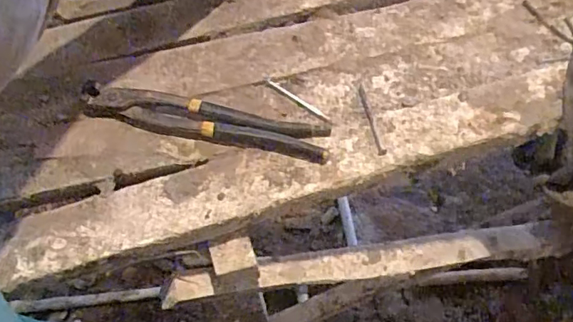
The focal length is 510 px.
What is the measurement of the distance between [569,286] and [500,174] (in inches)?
38.23

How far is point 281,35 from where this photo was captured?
513mm

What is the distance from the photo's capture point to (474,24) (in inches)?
21.00

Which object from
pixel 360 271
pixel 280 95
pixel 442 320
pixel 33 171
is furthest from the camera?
pixel 442 320

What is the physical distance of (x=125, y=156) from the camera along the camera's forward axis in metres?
0.444

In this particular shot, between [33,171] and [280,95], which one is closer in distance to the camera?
[33,171]

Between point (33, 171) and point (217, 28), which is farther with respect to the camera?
point (217, 28)

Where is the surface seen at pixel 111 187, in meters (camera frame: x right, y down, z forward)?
(-0.149, 0.023, 0.437)

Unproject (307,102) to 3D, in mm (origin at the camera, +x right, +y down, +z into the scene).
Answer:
(20, -55, 486)

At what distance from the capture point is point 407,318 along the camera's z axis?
50.47 inches

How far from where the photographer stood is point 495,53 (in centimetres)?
51.9

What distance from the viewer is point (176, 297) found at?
0.483 meters

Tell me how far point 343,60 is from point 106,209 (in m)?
0.259

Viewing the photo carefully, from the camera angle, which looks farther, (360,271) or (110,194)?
(360,271)

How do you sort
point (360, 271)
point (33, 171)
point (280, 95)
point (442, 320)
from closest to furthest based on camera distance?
point (33, 171) < point (280, 95) < point (360, 271) < point (442, 320)

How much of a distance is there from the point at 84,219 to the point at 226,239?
0.397 ft

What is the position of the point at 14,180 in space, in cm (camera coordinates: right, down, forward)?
(-22.2, 1.6, 42.1)

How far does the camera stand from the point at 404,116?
0.481 meters

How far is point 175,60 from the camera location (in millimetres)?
491

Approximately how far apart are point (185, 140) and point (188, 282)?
136 millimetres

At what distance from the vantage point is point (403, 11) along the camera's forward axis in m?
0.537

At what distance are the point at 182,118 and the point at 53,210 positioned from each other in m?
0.132

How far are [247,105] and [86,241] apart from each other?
0.182 metres
